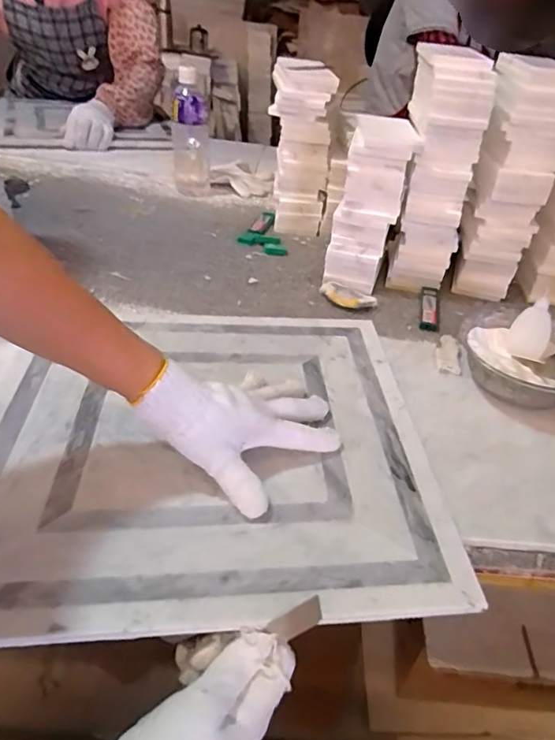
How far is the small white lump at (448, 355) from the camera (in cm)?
63.2
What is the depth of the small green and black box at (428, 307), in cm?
73.9
